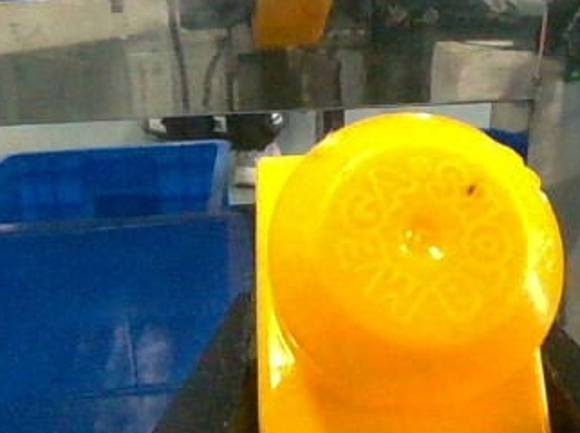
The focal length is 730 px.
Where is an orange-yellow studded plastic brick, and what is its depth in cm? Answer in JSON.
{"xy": [411, 273], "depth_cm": 6.4}
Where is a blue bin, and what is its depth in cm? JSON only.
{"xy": [170, 177], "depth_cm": 108.7}
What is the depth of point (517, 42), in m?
0.230
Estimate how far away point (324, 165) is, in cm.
6.8
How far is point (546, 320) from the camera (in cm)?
6.7
